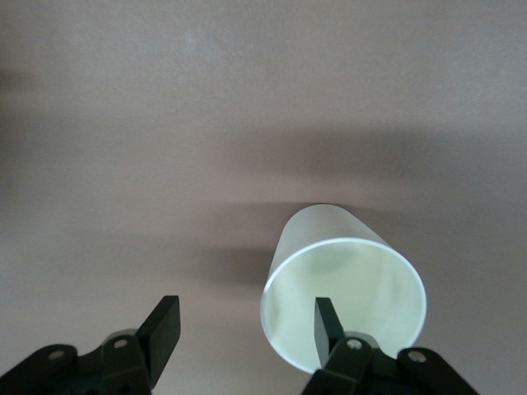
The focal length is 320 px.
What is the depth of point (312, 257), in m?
0.227
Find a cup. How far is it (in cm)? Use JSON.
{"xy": [330, 255], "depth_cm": 22.5}
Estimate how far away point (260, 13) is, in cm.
18.7
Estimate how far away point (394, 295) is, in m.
0.172
